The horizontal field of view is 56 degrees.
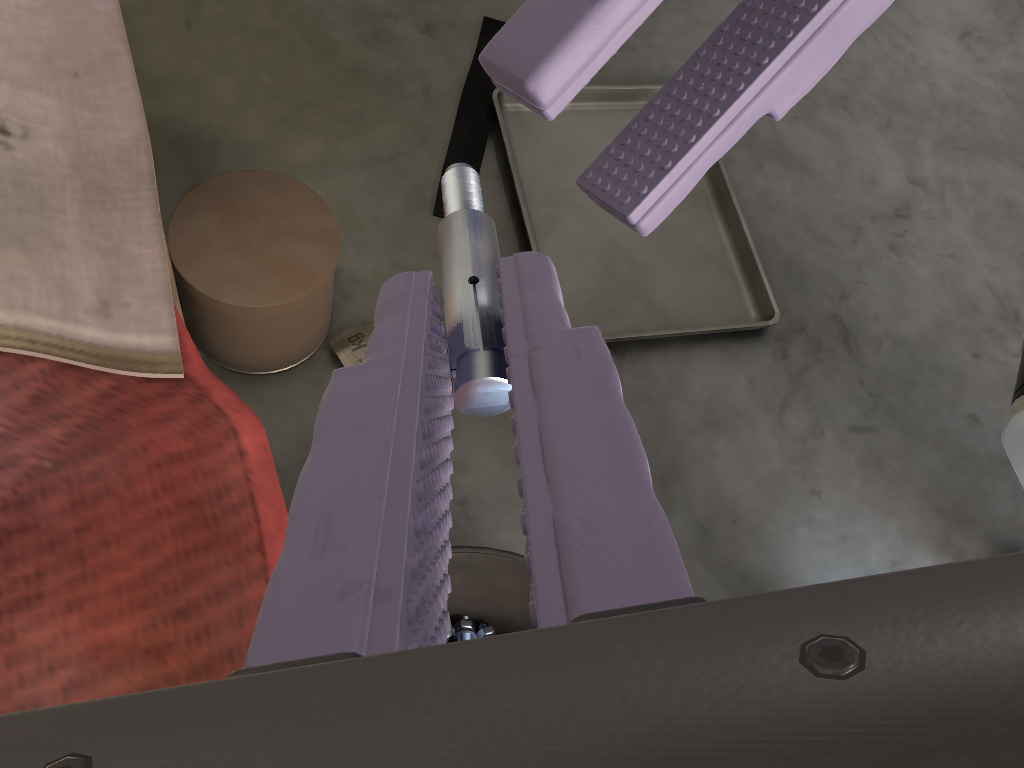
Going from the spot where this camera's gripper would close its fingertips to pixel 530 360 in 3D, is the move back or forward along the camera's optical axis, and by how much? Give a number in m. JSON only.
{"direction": "back", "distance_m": 0.056}

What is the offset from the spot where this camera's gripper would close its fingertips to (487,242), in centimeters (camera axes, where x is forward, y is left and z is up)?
(1.2, -0.2, 1.7)

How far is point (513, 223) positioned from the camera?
1.131m

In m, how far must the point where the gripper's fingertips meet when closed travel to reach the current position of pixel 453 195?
0.039

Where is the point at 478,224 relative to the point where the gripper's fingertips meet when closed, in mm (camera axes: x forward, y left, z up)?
(14, 0, 22)

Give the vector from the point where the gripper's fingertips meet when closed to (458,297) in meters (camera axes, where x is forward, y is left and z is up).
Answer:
(0.002, 0.004, 0.004)

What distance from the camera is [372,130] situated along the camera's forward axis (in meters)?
1.153

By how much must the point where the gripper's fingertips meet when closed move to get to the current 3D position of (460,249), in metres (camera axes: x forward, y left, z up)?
(0.009, 0.004, 0.015)

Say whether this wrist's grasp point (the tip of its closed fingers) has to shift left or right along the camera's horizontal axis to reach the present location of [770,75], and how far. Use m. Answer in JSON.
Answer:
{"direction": "right", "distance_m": 0.070}

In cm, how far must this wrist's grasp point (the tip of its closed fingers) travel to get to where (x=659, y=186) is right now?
6.0

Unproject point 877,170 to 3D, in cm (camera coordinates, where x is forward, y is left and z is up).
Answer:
(129.8, -49.2, 28.7)

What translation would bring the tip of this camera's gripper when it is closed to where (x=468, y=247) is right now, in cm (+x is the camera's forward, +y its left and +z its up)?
(0.9, 0.2, 1.6)

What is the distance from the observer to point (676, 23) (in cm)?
135.3

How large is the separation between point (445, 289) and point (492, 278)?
0.011 m

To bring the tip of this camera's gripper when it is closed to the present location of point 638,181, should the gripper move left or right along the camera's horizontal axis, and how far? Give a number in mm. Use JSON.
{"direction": "right", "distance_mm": 39}

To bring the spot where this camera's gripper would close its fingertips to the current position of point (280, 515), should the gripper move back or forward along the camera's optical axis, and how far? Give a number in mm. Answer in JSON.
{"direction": "forward", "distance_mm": 77}

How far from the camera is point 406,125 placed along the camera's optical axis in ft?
3.831

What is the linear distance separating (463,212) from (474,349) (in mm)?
40

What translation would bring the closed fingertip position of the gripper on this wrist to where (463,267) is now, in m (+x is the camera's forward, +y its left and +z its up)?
(0.006, 0.003, 0.011)

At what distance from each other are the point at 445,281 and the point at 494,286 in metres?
0.012
